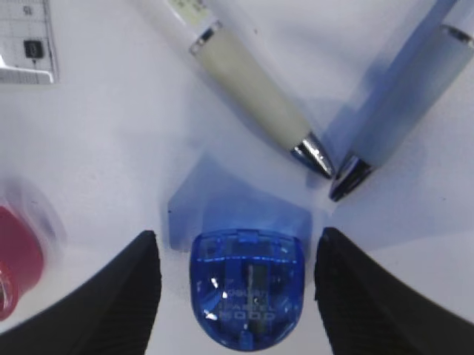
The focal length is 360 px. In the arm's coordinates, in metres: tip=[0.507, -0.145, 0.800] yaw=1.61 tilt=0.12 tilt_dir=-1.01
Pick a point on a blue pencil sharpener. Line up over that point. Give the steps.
Blue pencil sharpener: pixel (247, 285)
Going straight down, the gripper lands at: (234, 239)
Gap right in the image: about 0.005 m
Gap up in the image: about -0.008 m
Image right, in the arm's axes = (cos(yaw), sin(yaw)) = (cos(1.61), sin(1.61)) = (-0.039, 0.999)
Image up, in the arm's axes = (-sin(yaw), cos(yaw)) = (-0.999, -0.039)
Move = gap right * image right + gap up * image up = 0.005 * (-0.039, 0.999) + (-0.008) * (-0.999, -0.039) = (0.008, 0.005) m
Target = tip + move = (0.507, -0.145) + (0.008, 0.005) = (0.515, -0.140) m
Length of the move = sqrt(0.008^2 + 0.005^2) = 0.009 m
Already lined up (within 0.02 m)? 0.009 < 0.02, so yes
